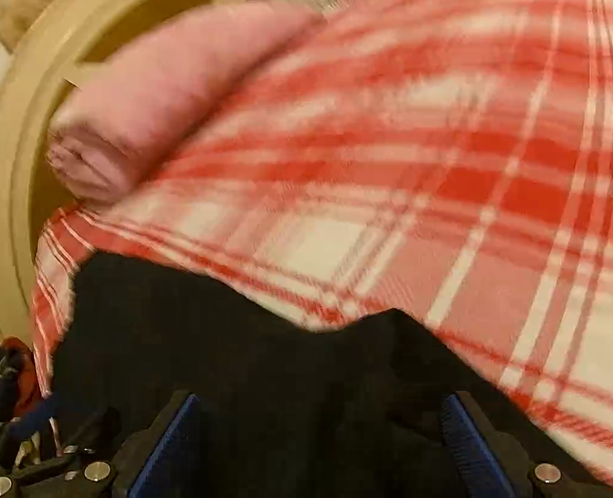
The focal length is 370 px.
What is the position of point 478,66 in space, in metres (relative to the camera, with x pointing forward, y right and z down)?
(0.273, 0.146, -0.164)

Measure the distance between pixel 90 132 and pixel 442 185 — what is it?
518mm

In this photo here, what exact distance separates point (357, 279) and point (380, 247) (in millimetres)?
22

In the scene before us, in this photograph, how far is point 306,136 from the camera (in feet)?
1.105

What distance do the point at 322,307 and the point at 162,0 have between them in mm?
1185

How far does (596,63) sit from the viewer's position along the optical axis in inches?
8.15

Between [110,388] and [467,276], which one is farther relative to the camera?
[110,388]

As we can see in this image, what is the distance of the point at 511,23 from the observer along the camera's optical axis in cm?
30.9

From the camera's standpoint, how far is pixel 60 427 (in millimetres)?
229

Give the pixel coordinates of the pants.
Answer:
[255, 363]

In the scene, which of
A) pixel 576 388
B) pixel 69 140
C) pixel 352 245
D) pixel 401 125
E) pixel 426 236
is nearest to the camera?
pixel 576 388

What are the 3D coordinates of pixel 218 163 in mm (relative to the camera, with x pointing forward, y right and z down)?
(411, -99, -99)

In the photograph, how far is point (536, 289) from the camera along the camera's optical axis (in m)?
0.134

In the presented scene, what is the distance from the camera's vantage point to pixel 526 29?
0.941 ft

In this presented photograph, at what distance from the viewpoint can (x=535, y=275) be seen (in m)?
0.138

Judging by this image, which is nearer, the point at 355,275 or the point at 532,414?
the point at 532,414

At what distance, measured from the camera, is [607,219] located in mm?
133

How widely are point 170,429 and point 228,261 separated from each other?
17.7cm
